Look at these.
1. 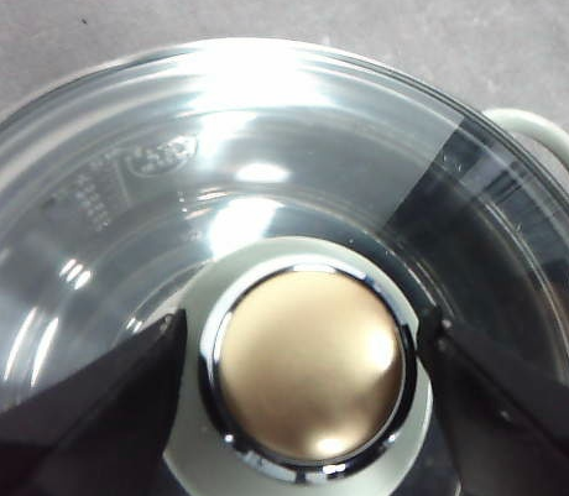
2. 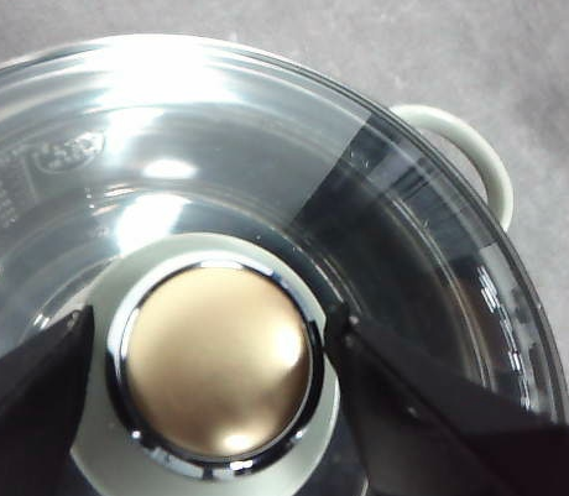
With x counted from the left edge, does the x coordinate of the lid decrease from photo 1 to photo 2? yes
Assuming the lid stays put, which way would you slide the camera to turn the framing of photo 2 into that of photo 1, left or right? left
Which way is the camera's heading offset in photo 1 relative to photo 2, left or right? left
